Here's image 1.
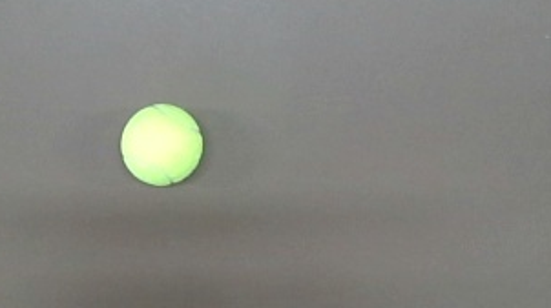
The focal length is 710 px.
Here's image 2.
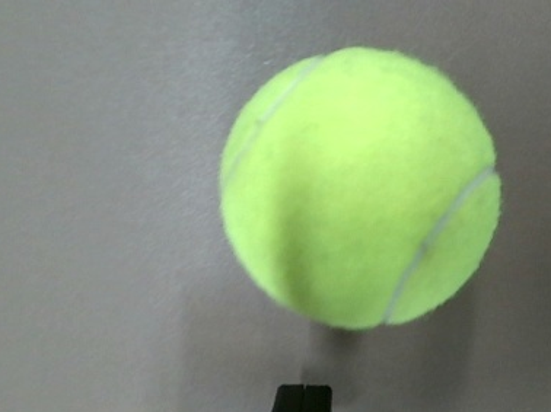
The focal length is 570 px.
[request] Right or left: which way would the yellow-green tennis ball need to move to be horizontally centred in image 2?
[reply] Left
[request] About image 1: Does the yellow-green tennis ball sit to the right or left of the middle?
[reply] Left
